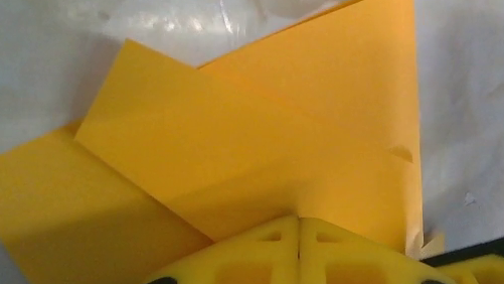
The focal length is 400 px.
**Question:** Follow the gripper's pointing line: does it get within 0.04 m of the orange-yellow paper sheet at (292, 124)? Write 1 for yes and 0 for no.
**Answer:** 1

